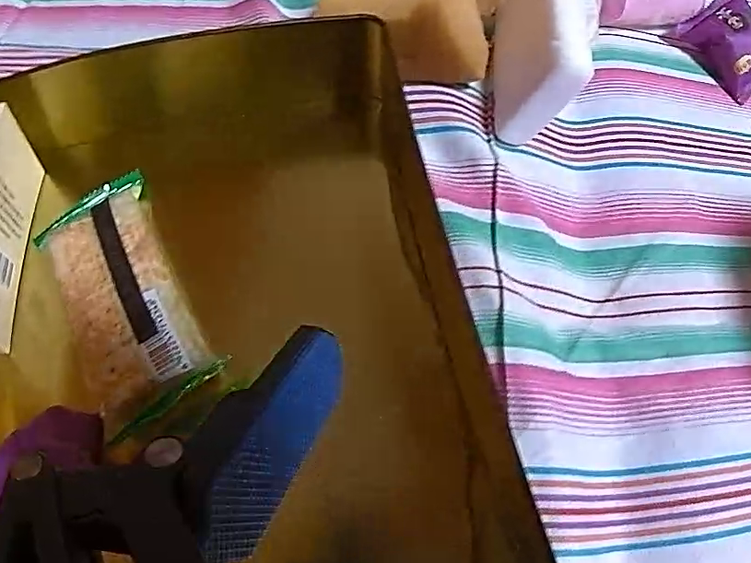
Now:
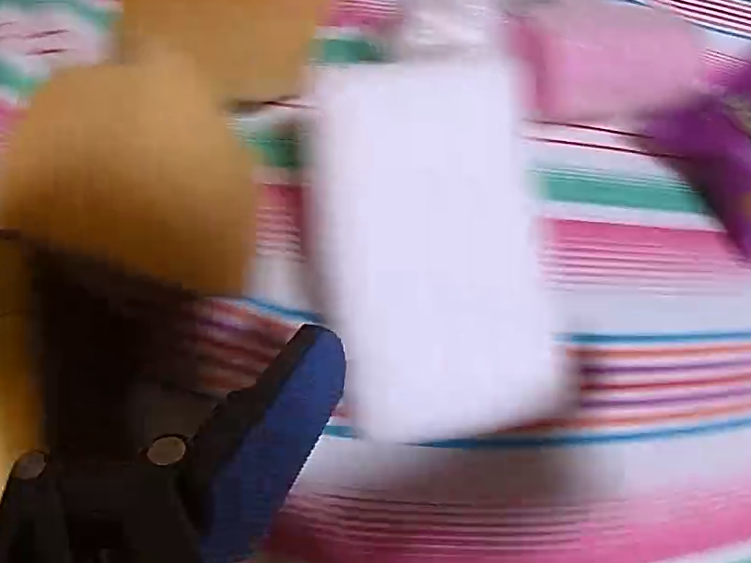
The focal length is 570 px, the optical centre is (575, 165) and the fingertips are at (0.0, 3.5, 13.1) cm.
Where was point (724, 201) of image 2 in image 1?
[719, 68]
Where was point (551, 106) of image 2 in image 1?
[613, 17]
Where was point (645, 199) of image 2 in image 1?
[671, 65]
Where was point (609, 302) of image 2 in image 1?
[656, 107]
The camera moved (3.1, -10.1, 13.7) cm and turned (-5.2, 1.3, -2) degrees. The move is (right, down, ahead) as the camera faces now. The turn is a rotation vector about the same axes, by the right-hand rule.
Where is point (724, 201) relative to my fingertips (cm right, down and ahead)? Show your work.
Match in image 1: (719, 68)
Lens distortion: small
With the camera's turn undone = (719, 68) rotated by (5.2, -1.3, 2) degrees = (712, 19)
Disparity in y = 19 - 201 = -182 px
Pixels from centre = 19 - 165 = -146 px
Depth = (focal length × move down - pixels from centre × move ahead) / disparity = (570 × (-10.1) - (-146) × 13.7) / (-182) = (-5757 - (-2000.2)) / (-182) = -3756.8 / (-182) = 20.6 cm
Right of the camera ≈ 5.6 cm
Down from the camera ≈ 1.3 cm
From the fingertips = (right, down, depth) - fingertips = (5.6, 1.3, 20.6) - (0.0, 3.5, 13.1) = (5.6, -2.2, 7.5) cm
If I closed now, would that point be between the fingertips? no
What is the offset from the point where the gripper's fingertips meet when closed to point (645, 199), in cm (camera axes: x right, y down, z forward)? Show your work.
Match in image 1: (671, 65)
Lens distortion: small
With the camera's turn undone = (671, 65) rotated by (5.2, -1.3, 2) degrees = (664, 14)
Disparity in y = 14 - 199 = -185 px
Pixels from centre = 14 - 165 = -151 px
Depth = (focal length × move down - pixels from centre × move ahead) / disparity = (570 × (-10.1) - (-151) × 13.7) / (-185) = (-5757 - (-2068.7)) / (-185) = -3688.3 / (-185) = 19.9 cm
Right of the camera = (x - centre x) × depth / focal length = (645 - 575) × 19.9 / 570 = 2.4 cm
Down from the camera = (y - centre y) × depth / focal length = (199 - 165) × 19.9 / 570 = 1.2 cm
From the fingertips = (right, down, depth) - fingertips = (2.4, 1.2, 19.9) - (0.0, 3.5, 13.1) = (2.4, -2.3, 6.8) cm
If I closed now, would that point be between the fingertips? no
